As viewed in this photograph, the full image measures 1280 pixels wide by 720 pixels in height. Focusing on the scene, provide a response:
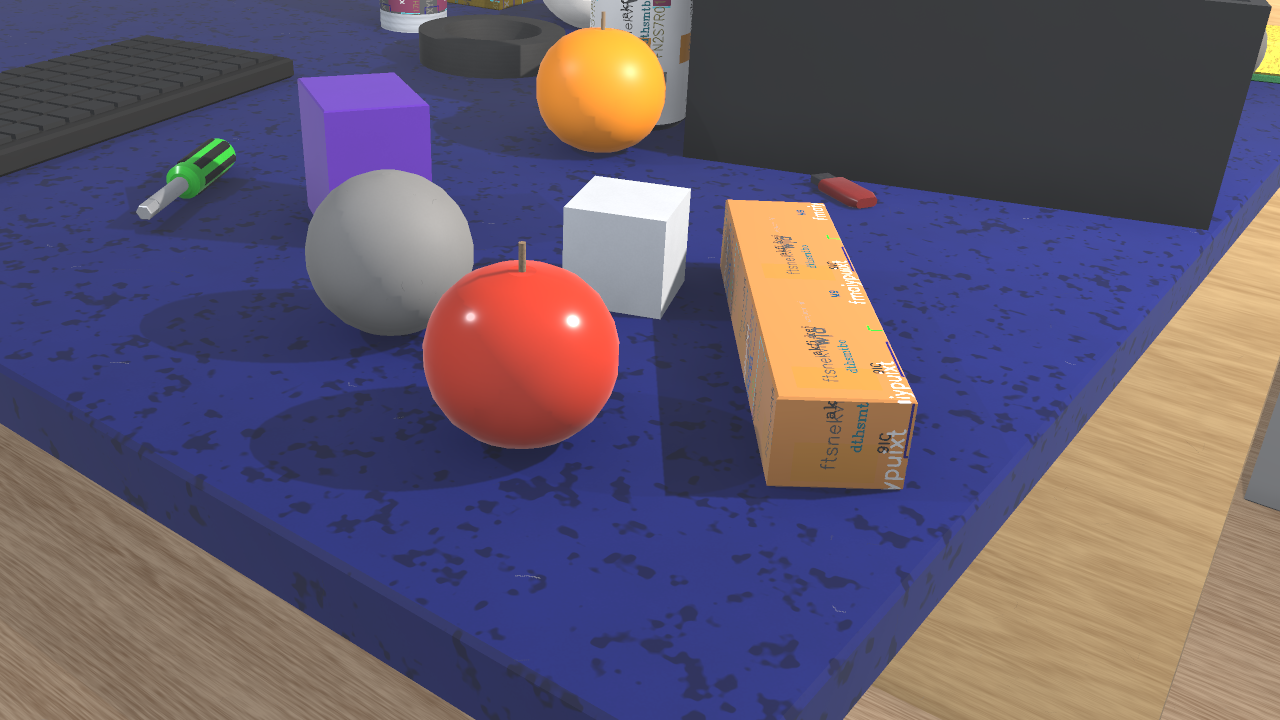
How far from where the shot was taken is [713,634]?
331 millimetres

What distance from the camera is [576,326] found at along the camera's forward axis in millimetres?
384

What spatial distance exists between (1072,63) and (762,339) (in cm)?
32.2

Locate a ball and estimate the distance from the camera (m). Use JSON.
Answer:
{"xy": [387, 251], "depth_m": 0.446}

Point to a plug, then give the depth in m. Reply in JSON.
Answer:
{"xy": [844, 190], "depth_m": 0.658}

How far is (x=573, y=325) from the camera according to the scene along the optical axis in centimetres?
38.4

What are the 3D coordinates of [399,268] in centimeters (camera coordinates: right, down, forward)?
(-9.1, -3.5, 44.8)

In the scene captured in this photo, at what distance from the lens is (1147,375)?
1.257 metres

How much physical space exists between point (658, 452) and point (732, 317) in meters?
0.113

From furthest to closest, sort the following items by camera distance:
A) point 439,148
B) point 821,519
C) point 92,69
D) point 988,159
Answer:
point 92,69 > point 439,148 > point 988,159 > point 821,519

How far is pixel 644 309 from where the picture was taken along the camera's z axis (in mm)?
513

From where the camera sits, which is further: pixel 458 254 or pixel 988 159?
pixel 988 159

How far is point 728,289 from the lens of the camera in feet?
1.737

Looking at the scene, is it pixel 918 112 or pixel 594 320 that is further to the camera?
pixel 918 112

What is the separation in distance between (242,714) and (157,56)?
3.278 ft

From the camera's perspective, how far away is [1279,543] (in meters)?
1.992

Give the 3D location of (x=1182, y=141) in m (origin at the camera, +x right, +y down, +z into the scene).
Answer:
(0.291, -0.117, 0.634)

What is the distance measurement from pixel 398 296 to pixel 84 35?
63.1 centimetres

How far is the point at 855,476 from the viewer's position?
1.305ft
